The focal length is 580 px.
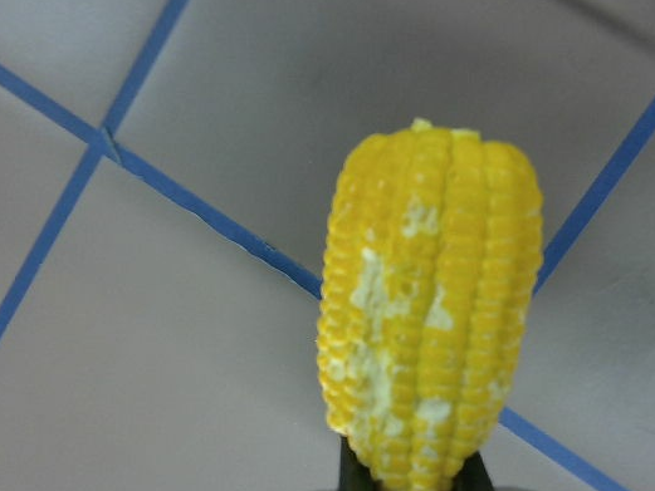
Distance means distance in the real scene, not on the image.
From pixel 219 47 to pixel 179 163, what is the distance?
0.218 ft

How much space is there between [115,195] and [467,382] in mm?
263

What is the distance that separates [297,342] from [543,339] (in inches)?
5.28

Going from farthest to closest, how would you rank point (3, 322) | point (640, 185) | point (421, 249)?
point (3, 322) > point (640, 185) > point (421, 249)

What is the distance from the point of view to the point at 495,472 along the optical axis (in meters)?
0.316

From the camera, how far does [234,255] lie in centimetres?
32.8

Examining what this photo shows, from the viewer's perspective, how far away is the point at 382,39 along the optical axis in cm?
30.2

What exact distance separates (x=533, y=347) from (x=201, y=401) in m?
0.190

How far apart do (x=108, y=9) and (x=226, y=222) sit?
13.2cm

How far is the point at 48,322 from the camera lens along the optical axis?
0.353 m

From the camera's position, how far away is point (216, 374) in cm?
33.8

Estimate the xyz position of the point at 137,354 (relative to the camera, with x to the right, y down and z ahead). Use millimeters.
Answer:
(-110, 64, 345)

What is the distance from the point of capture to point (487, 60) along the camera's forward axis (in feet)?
0.966

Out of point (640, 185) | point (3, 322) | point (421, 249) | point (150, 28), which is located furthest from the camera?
point (3, 322)

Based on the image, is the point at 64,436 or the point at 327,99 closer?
the point at 327,99

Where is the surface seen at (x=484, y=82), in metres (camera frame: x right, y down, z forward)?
(0.080, -0.084, 0.296)

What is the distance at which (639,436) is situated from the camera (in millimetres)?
302

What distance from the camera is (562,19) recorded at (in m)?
0.286

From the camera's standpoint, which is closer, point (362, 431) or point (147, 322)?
point (362, 431)

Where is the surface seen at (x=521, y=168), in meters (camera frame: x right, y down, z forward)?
(0.043, -0.017, 0.128)

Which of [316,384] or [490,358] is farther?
[316,384]

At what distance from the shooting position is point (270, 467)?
33.9 cm

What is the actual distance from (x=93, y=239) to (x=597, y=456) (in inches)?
12.04
